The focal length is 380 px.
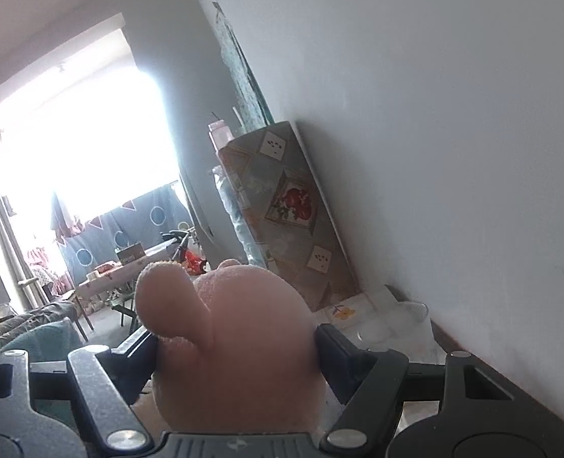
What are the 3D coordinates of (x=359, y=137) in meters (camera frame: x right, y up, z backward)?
(0.105, 0.122, -0.489)

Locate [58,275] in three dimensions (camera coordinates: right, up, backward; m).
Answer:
(-2.417, -0.496, -3.579)

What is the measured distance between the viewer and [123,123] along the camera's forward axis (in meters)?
3.522

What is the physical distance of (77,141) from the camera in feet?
11.410

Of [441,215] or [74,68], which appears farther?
[74,68]

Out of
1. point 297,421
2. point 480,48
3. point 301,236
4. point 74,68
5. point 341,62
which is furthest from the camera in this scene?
point 74,68

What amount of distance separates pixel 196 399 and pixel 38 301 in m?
3.524

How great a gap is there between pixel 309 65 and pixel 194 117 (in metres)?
2.180

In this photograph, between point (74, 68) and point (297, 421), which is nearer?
point (297, 421)

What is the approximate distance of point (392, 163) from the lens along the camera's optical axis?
411mm

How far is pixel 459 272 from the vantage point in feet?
1.104

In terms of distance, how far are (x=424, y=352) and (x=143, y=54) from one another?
2.850m

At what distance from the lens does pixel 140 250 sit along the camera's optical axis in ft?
8.716

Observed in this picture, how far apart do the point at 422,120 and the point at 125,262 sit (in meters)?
2.671

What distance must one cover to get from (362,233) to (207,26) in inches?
95.32

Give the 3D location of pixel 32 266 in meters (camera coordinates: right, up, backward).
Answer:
(-2.418, -0.356, -3.092)

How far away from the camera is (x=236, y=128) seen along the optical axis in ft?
8.326

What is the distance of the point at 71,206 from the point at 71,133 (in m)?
0.791

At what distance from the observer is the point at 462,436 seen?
5.5 centimetres

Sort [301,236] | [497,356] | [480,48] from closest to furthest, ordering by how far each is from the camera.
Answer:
[480,48]
[497,356]
[301,236]

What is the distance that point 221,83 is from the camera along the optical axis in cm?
252.4

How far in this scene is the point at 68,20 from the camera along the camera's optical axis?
7.858 feet

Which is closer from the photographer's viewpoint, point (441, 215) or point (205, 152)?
point (441, 215)
